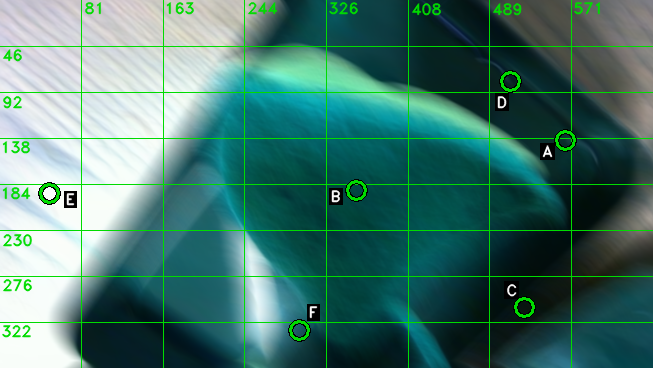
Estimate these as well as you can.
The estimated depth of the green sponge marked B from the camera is three inches.
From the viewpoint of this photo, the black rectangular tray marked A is eight inches away.
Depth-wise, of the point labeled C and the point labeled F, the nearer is the point labeled F.
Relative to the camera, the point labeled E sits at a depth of ten inches.
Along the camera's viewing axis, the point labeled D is eight inches out.
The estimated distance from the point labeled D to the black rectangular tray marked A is two inches.
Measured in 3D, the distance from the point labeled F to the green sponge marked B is one inch.
